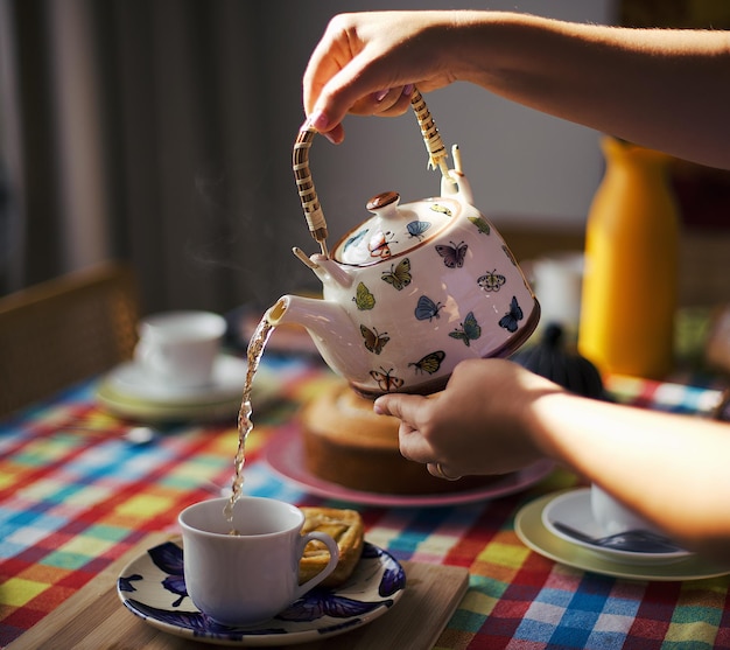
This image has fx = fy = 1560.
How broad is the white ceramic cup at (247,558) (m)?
0.09 metres
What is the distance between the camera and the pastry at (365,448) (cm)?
130 centimetres
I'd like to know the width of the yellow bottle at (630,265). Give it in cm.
10 centimetres
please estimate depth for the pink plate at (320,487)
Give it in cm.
132 centimetres
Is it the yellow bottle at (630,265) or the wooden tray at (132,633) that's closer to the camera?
the wooden tray
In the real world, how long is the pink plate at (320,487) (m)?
0.24 metres
